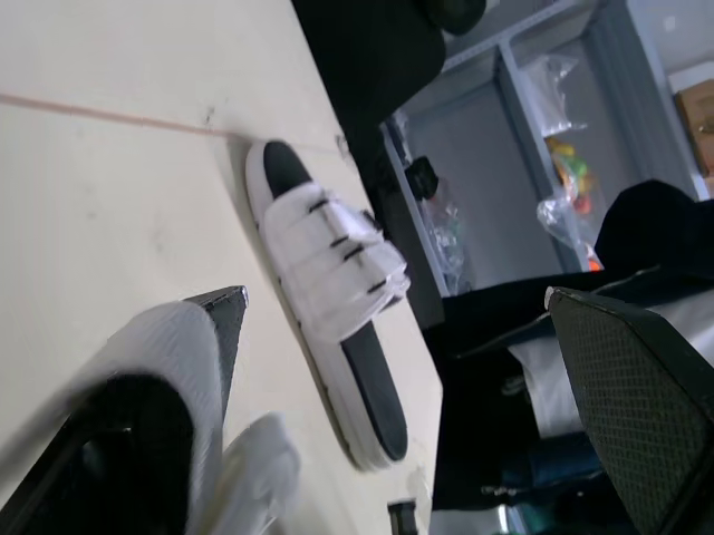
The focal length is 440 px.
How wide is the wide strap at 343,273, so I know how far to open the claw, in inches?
4.0 inches
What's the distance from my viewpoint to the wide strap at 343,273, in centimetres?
29.5 centimetres
